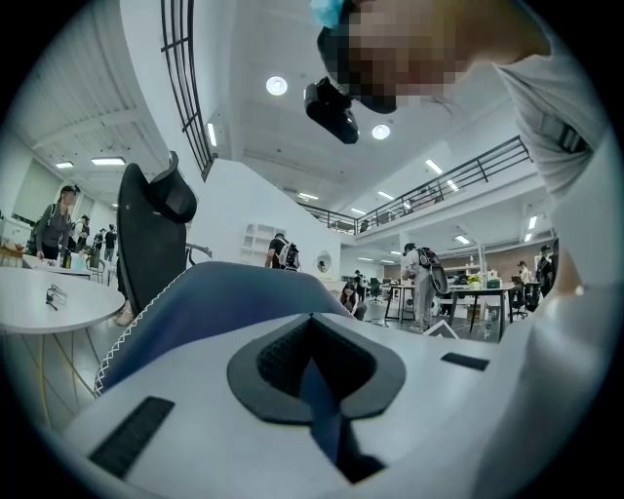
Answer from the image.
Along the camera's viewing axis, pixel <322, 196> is 7.47 m out.
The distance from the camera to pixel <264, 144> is 4.76 m.
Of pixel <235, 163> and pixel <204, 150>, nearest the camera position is pixel <204, 150>.
